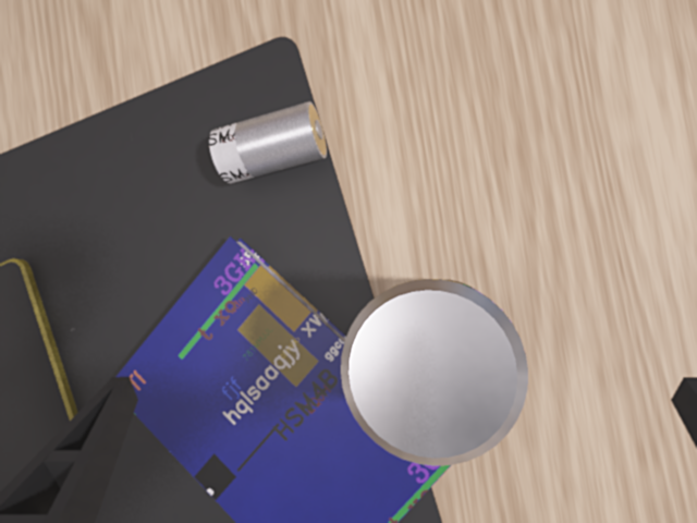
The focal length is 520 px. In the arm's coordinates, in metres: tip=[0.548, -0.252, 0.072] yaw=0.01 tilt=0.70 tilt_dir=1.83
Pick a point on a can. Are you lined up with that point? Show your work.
Can: at (435, 372)
Spot straight below the gripper: (430, 339)
Error right in the picture: about 0.002 m
Error up in the picture: about -0.011 m
Picture right, in the arm's axes = (cos(yaw), sin(yaw)) = (cos(0.01), sin(0.01)) = (1.000, 0.010)
Picture up, in the arm's axes = (-sin(yaw), cos(yaw)) = (-0.010, 1.000)
Move = error right * picture right + error up * picture up = 0.002 * (1.000, 0.010) + (-0.011) * (-0.010, 1.000) = (0.002, -0.011) m
New position = tip + move = (0.548, -0.252) + (0.002, -0.011) = (0.550, -0.263) m
Distance to move = sqrt(0.002^2 + (-0.011)^2) = 0.011 m
Lined up (within 0.02 m)? 0.011 < 0.02, so yes
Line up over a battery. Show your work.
Battery: at (268, 143)
Spot straight below the gripper: (430, 339)
Error right in the picture: about -0.094 m
Error up in the picture: about 0.098 m
Picture right, in the arm's axes = (cos(yaw), sin(yaw)) = (cos(0.01), sin(0.01)) = (1.000, 0.010)
Picture up, in the arm's axes = (-sin(yaw), cos(yaw)) = (-0.010, 1.000)
Move = error right * picture right + error up * picture up = -0.094 * (1.000, 0.010) + 0.098 * (-0.010, 1.000) = (-0.095, 0.097) m
New position = tip + move = (0.548, -0.252) + (-0.095, 0.097) = (0.453, -0.155) m
Distance to move = sqrt((-0.095)^2 + 0.097^2) = 0.136 m
Lined up already (within 0.02 m)? 0.136 >= 0.02, so no
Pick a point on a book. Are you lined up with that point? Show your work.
Book: at (265, 403)
Spot straight below the gripper: (430, 339)
Error right in the picture: about -0.102 m
Error up in the picture: about -0.051 m
Picture right, in the arm's axes = (cos(yaw), sin(yaw)) = (cos(0.01), sin(0.01)) = (1.000, 0.010)
Picture up, in the arm's axes = (-sin(yaw), cos(yaw)) = (-0.010, 1.000)
Move = error right * picture right + error up * picture up = -0.102 * (1.000, 0.010) + (-0.051) * (-0.010, 1.000) = (-0.101, -0.052) m
New position = tip + move = (0.548, -0.252) + (-0.101, -0.052) = (0.447, -0.304) m
Distance to move = sqrt((-0.101)^2 + (-0.052)^2) = 0.114 m
Lined up (within 0.02 m)? 0.114 >= 0.02, so no
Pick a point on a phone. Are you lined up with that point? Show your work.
Phone: at (27, 373)
Spot straight below the gripper: (430, 339)
Error right in the picture: about -0.272 m
Error up in the picture: about -0.041 m
Picture right, in the arm's axes = (cos(yaw), sin(yaw)) = (cos(0.01), sin(0.01)) = (1.000, 0.010)
Picture up, in the arm's axes = (-sin(yaw), cos(yaw)) = (-0.010, 1.000)
Move = error right * picture right + error up * picture up = -0.272 * (1.000, 0.010) + (-0.041) * (-0.010, 1.000) = (-0.272, -0.044) m
New position = tip + move = (0.548, -0.252) + (-0.272, -0.044) = (0.276, -0.296) m
Distance to move = sqrt((-0.272)^2 + (-0.044)^2) = 0.276 m
Lined up (within 0.02 m)? 0.276 >= 0.02, so no
